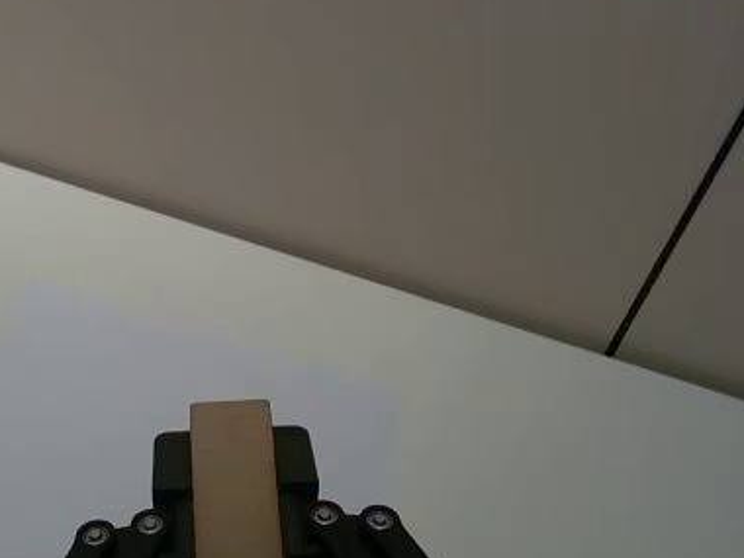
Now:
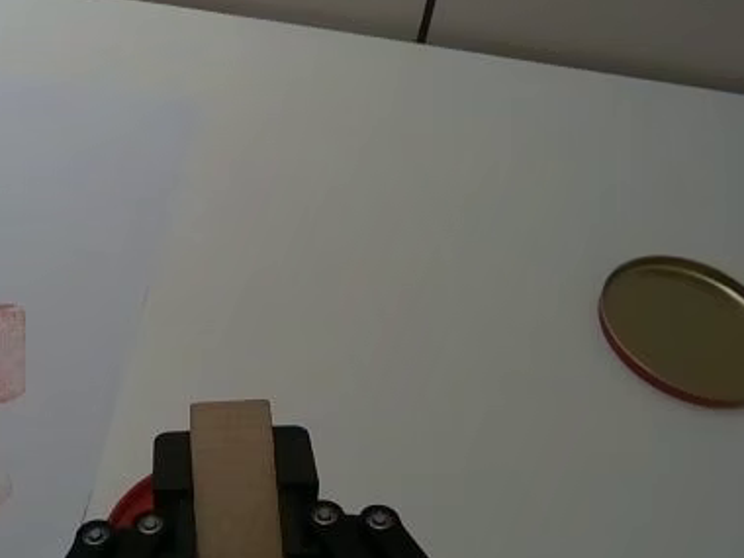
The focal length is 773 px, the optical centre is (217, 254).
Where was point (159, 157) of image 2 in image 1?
[356, 438]
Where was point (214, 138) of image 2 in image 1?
[409, 425]
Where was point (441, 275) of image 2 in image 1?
out of view
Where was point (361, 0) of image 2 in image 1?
[557, 305]
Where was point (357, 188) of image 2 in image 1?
[548, 507]
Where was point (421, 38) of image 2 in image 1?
[613, 349]
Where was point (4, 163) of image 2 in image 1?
hidden
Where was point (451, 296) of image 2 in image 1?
out of view
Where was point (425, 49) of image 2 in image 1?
[614, 361]
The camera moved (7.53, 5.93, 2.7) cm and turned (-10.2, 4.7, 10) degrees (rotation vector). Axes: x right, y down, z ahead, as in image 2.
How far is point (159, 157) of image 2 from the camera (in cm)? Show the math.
Same point in image 1: (356, 438)
Lens distortion: small
Without the rotation = (356, 438) rotated by (10.2, -4.7, -10) degrees = (306, 276)
Shift in x = 306 − 159 = 147 px
Pixels from centre = 306 − 217 = 89 px
Depth = (focal length × move right − pixels from centre × move ahead) ÷ shift = (773 × 7.53 − 89 × 2.7) ÷ 147 = (5820.69 − 240.3) ÷ 147 = 5580.39 ÷ 147 = 38.0 cm
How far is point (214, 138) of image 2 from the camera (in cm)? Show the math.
Same point in image 1: (409, 425)
Lens distortion: small
Without the rotation = (409, 425) rotated by (10.2, -4.7, -10) degrees = (354, 255)
Shift in x = 354 − 214 = 140 px
Pixels from centre = 354 − 217 = 137 px
Depth = (focal length × move right − pixels from centre × move ahead) ÷ shift = (773 × 7.53 − 137 × 2.7) ÷ 140 = (5820.69 − 369.9) ÷ 140 = 5450.79 ÷ 140 = 38.9 cm
